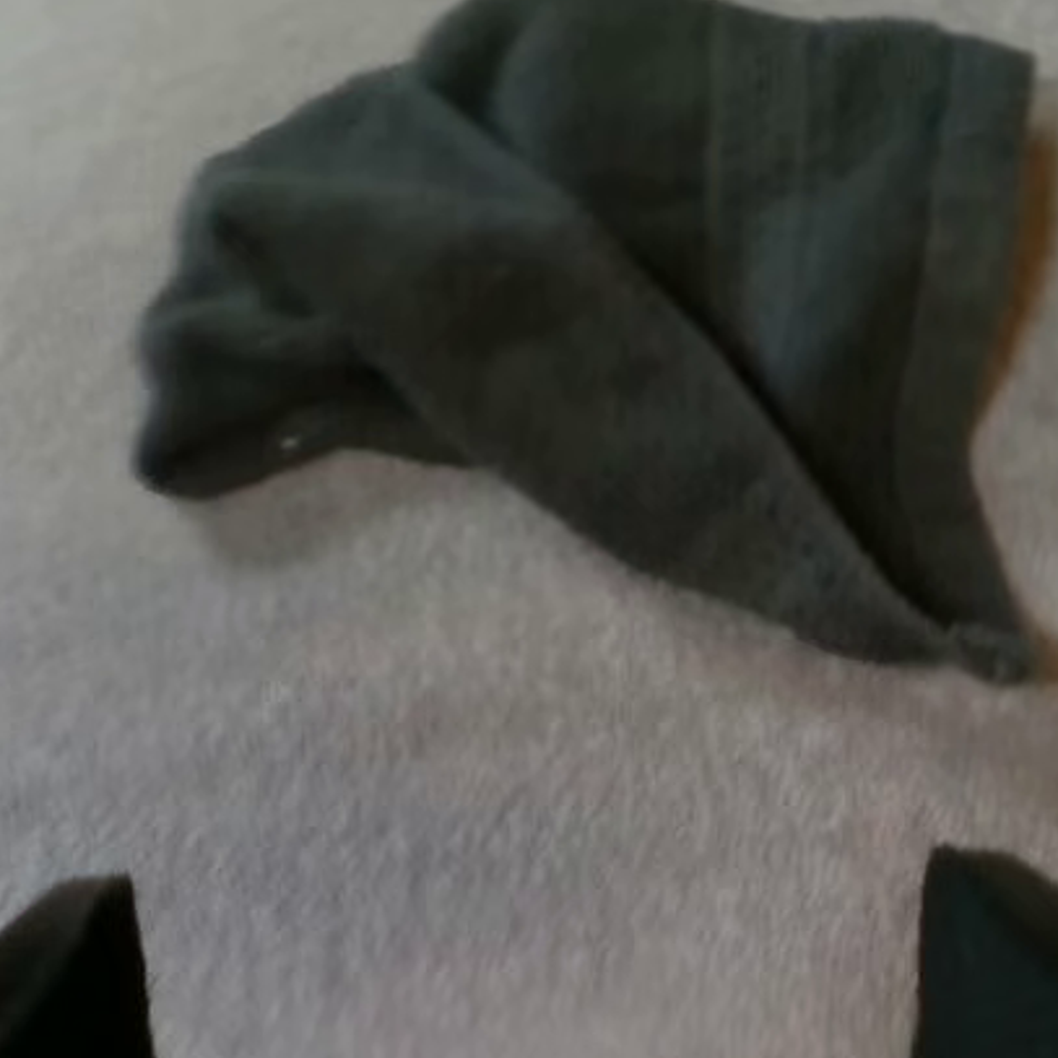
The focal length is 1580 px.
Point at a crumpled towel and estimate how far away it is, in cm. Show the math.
Pixel: (635, 362)
Edges: (183, 212), (991, 359)
Apparent span = sqrt((991 - 183)^2 + (359 - 212)^2) = 821 px
Real span: about 19.8 cm
Distance = focal length * real span / apparent span = 1580 * 19.8 / 821 = 38.1 cm
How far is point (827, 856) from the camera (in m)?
0.318
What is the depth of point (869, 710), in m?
0.328
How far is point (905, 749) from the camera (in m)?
0.322
